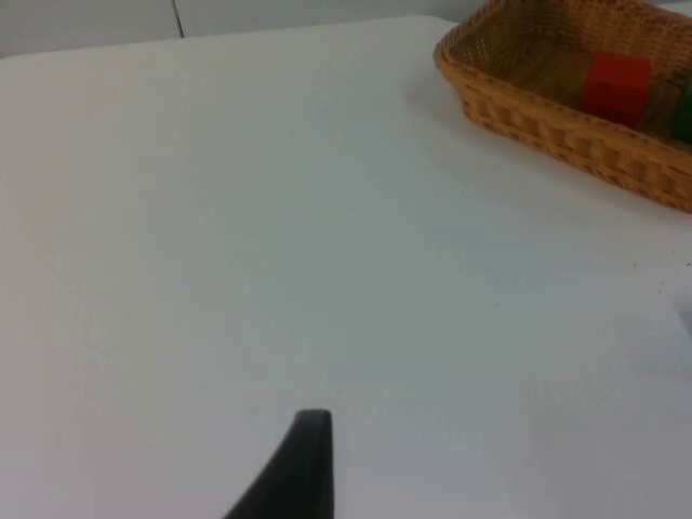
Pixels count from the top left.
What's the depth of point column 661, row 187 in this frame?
About 52.7 cm.
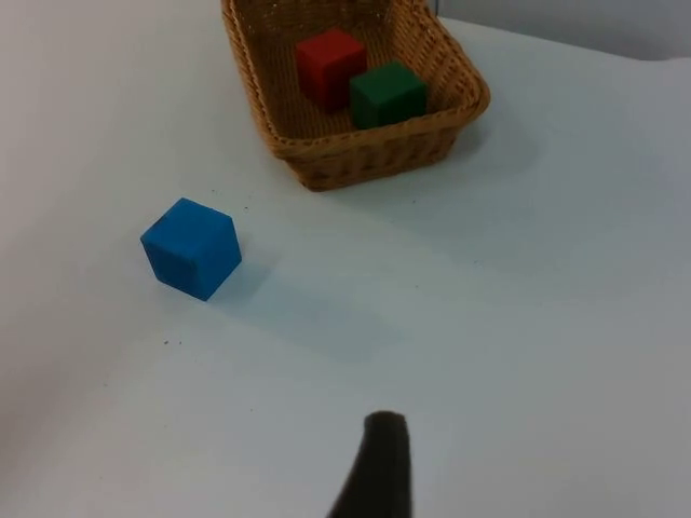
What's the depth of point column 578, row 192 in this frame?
About 55.9 cm.
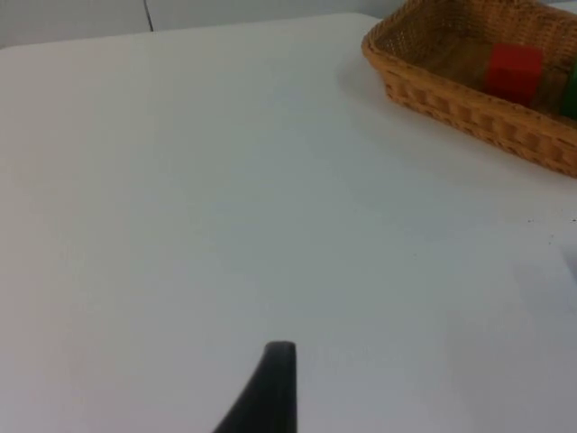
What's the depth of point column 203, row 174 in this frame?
About 55.8 cm.
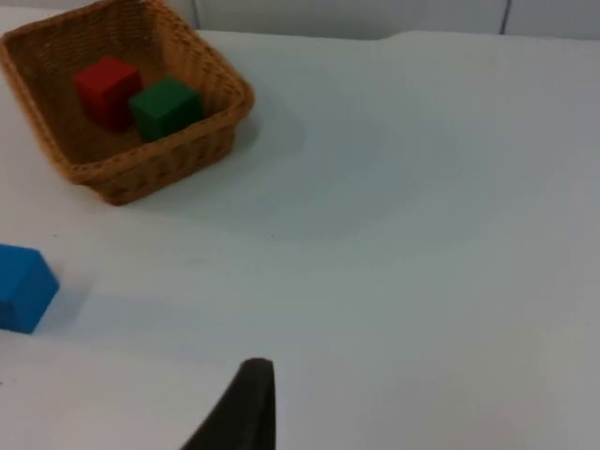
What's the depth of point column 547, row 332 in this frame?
About 43.6 cm.
